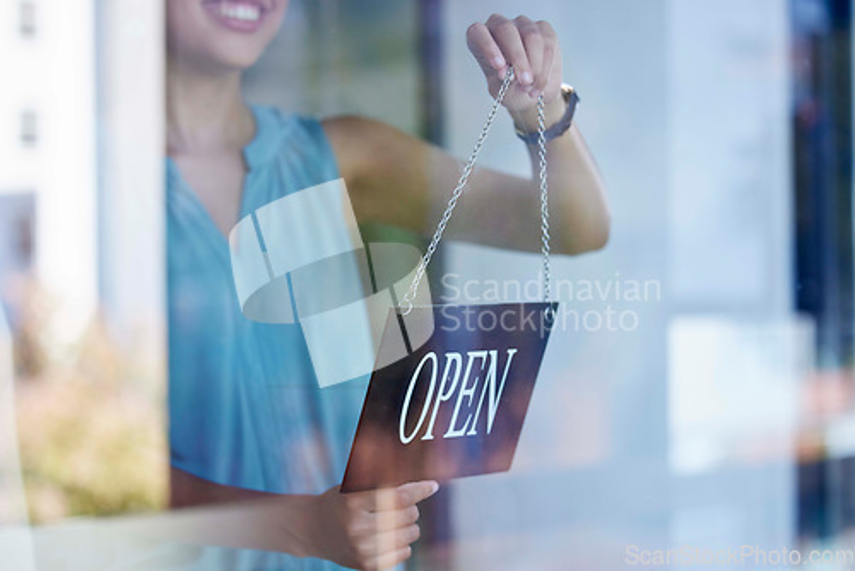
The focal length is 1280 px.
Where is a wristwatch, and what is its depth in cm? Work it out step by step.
Pixel: (558, 123)
Edges: (529, 144), (578, 96)
Size in pixels = sqrt((578 - 529)**2 + (144 - 96)**2) = 69 px
Physical size ~ 5.8 cm
Depth = focal length * physical size / size in pixels = 1280 * 5.8 / 69 = 107.6 cm
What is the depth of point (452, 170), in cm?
110.3
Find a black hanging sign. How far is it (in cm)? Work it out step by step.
Pixel: (450, 395)
Edges: (353, 491), (542, 303)
Size in pixels = sqrt((542 - 353)**2 + (491 - 303)**2) = 267 px
Physical size ~ 20.5 cm
Depth = focal length * physical size / size in pixels = 1280 * 20.5 / 267 = 98.3 cm
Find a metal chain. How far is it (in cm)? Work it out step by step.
Pixel: (465, 180)
Edges: (407, 313), (541, 96)
Size in pixels = sqrt((541 - 407)**2 + (313 - 96)**2) = 255 px
Physical size ~ 21.5 cm
Depth = focal length * physical size / size in pixels = 1280 * 21.5 / 255 = 107.9 cm
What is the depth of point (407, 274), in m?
1.052
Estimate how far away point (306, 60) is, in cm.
132.1
